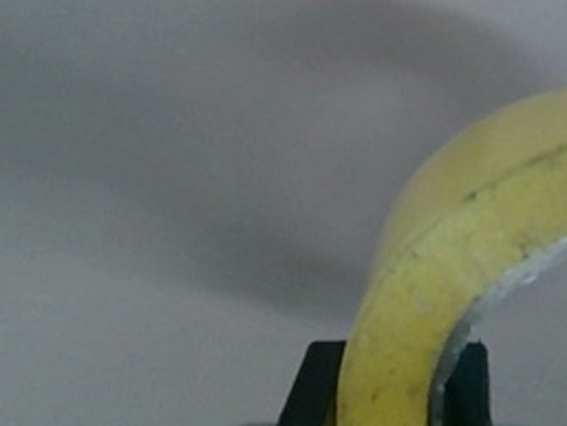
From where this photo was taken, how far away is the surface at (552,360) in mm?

302 millimetres.

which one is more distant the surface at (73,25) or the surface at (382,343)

The surface at (73,25).

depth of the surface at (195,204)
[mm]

296 millimetres.

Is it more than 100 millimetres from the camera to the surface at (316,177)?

Yep.

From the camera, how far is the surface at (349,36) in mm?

269 millimetres.

